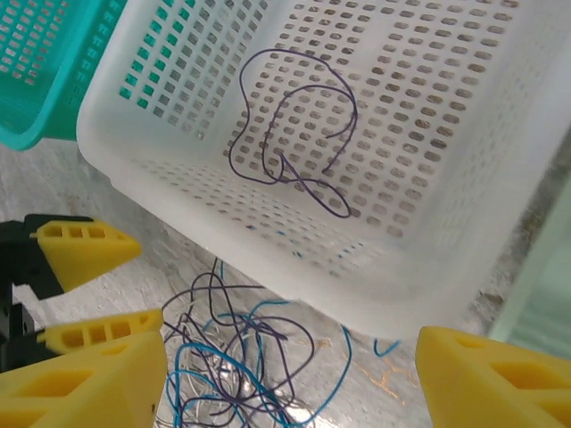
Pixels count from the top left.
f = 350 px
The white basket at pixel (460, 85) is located 22.2 centimeters from the end effector's fingertips.
